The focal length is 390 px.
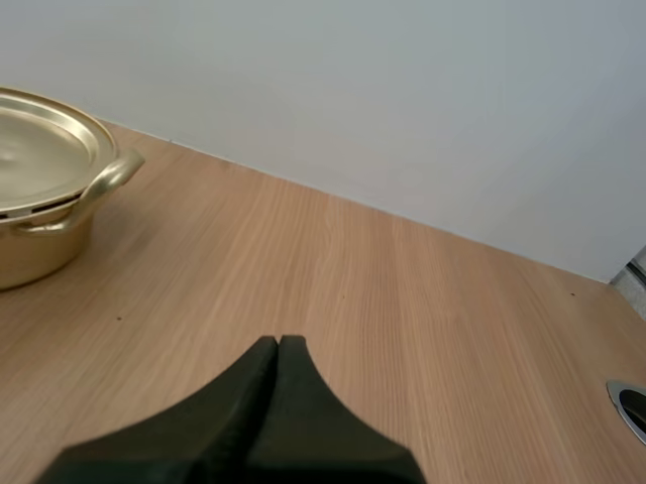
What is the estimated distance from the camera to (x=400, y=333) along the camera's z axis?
1.082 ft

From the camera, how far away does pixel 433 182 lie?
1.556ft

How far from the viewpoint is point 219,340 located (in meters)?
0.269

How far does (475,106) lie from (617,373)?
1.003 ft

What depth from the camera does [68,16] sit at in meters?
0.404

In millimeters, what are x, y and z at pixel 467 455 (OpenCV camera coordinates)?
(94, 139, 257)

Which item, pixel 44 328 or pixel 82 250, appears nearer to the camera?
pixel 44 328

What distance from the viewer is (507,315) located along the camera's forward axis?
0.400m

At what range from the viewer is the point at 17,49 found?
0.429 metres

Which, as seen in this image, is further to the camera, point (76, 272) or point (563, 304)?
point (563, 304)

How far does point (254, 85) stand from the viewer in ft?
1.402

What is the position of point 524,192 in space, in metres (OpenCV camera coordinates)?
(0.241, -0.066, 0.471)

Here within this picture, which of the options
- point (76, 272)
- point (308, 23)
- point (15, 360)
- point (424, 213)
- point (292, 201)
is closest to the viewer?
point (15, 360)

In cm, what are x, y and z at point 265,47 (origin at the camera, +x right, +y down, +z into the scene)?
(-6.2, -20.7, 40.5)

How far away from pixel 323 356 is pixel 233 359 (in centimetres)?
6.5

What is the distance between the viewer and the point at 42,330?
0.770ft

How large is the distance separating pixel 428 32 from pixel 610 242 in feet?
1.166

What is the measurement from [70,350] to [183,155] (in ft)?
0.926

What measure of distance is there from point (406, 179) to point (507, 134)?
0.398 ft

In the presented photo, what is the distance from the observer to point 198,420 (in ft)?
0.208

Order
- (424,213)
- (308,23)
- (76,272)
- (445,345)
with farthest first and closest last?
(424,213) > (308,23) > (445,345) > (76,272)

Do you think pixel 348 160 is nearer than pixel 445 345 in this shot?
No

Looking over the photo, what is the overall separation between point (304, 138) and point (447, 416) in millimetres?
327
